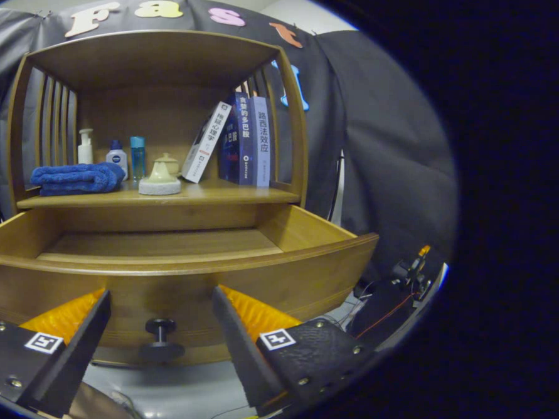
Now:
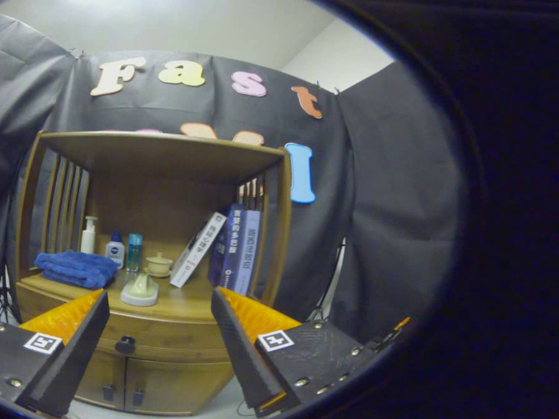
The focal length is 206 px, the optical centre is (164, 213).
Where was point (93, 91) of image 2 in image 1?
[67, 33]
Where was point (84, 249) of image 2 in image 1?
[82, 161]
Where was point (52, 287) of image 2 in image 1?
[54, 200]
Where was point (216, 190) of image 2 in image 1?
[211, 93]
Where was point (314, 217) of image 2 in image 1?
[312, 123]
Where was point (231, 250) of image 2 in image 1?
[244, 135]
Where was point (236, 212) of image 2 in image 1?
[242, 99]
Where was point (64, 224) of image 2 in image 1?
[58, 145]
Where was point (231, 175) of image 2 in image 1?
[226, 73]
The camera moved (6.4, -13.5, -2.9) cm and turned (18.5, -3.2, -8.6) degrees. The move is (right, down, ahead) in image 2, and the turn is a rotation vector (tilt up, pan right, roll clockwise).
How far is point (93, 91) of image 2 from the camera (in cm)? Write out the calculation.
In image 1: (67, 33)
Lens distortion: too large to triangulate
Estimated depth: about 83.0 cm
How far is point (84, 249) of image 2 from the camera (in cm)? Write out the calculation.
In image 1: (82, 161)
Lens distortion: too large to triangulate
Estimated depth: about 62.3 cm
